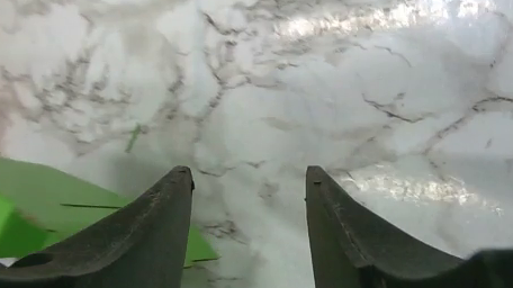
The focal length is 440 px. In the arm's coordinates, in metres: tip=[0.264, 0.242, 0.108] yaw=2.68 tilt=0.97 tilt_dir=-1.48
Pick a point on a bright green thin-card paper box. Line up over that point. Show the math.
Bright green thin-card paper box: at (8, 206)
Spot straight below the gripper: (361, 143)
Offset right in the image ≈ -0.098 m
Offset up in the image ≈ -0.019 m
Image right, in the arm's axes = (cos(yaw), sin(yaw)) = (cos(2.68), sin(2.68)) = (-0.895, 0.445)
Image up, in the arm's axes = (-sin(yaw), cos(yaw)) = (-0.445, -0.895)
Move = offset right × image right + offset up × image up = -0.098 × (-0.895, 0.445) + (-0.019) × (-0.445, -0.895) = (0.096, -0.027) m
Target = tip + move = (0.264, 0.242) + (0.096, -0.027) = (0.360, 0.215) m
Distance to move = √(0.096² + (-0.027)²) = 0.100 m
Lined up already (within 0.02 m)? 0.100 ≥ 0.02, so no
